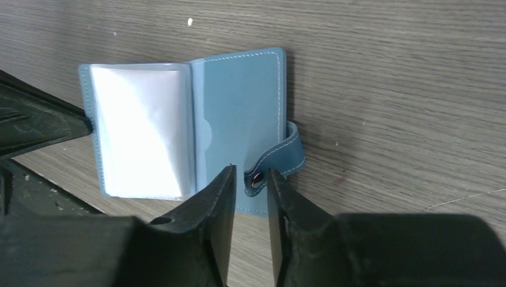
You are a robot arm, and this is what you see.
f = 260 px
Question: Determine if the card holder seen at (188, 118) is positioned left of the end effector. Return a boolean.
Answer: True

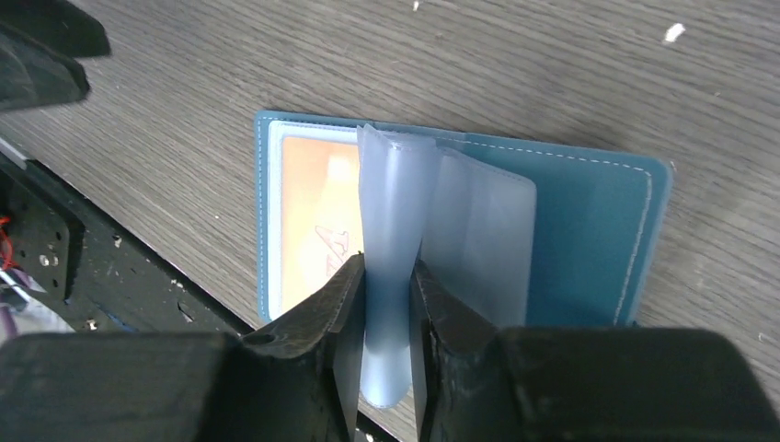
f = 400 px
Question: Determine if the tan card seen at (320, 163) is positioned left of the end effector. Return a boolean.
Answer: True

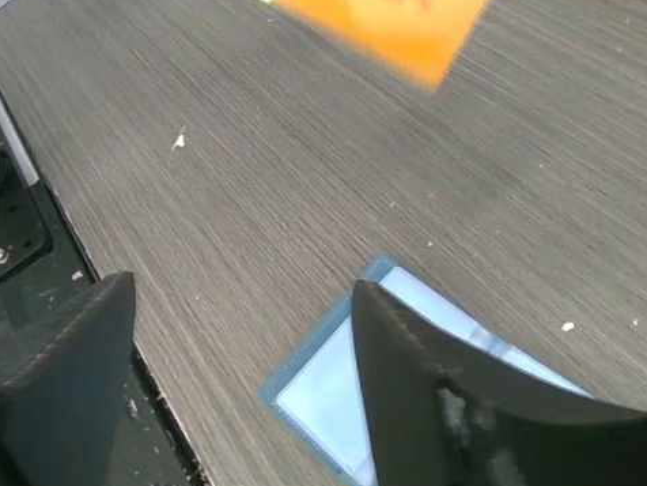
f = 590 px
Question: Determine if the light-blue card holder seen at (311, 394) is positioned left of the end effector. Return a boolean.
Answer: False

